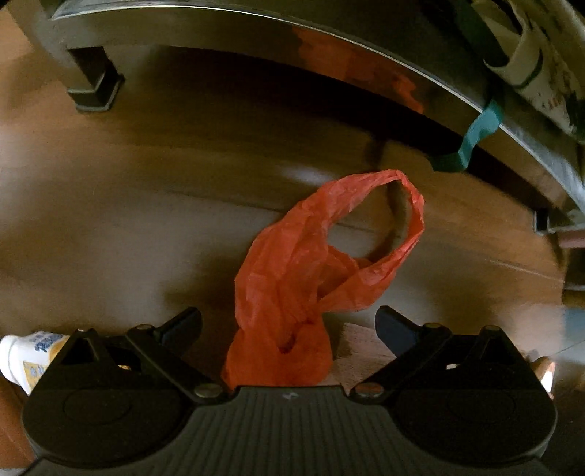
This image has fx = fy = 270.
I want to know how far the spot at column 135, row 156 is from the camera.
17.0 cm
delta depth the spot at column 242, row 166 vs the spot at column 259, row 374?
5.2 cm
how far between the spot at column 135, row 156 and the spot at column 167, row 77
7.1 cm
